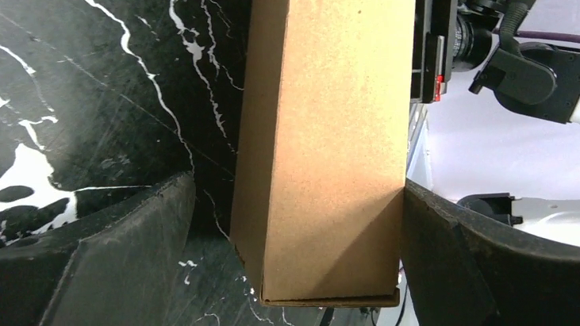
The lateral shift required before the jaws line up with the box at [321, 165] is one centimetre to the right.
The range from the camera to the box is twelve centimetres.
